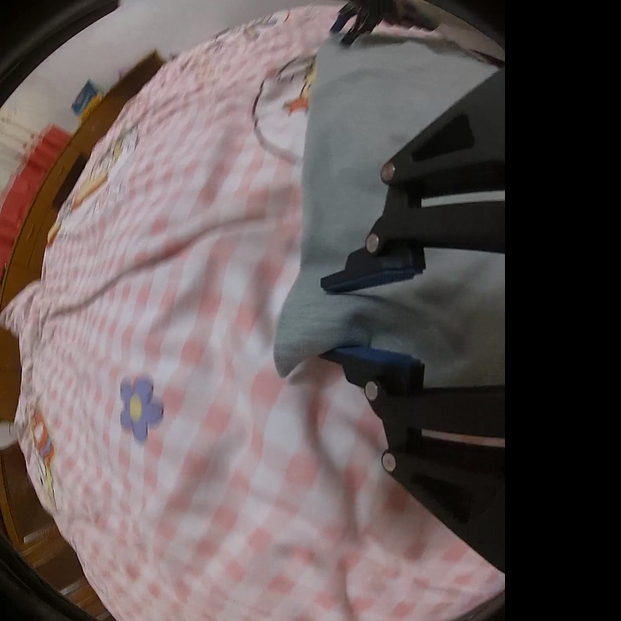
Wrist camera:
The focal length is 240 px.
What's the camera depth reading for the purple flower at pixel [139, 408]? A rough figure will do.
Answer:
15 centimeters
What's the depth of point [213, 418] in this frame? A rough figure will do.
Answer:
13 centimeters
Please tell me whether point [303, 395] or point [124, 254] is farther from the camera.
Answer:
Point [124, 254]
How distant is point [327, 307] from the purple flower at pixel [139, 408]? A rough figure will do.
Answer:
14 centimeters
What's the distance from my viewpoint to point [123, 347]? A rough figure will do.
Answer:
17 centimeters
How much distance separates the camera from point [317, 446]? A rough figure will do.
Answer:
11 centimeters
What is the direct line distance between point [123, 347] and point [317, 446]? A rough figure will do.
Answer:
16 centimeters
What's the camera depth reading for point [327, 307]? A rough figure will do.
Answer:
11 centimeters
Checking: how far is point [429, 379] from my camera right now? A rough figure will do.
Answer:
9 centimeters
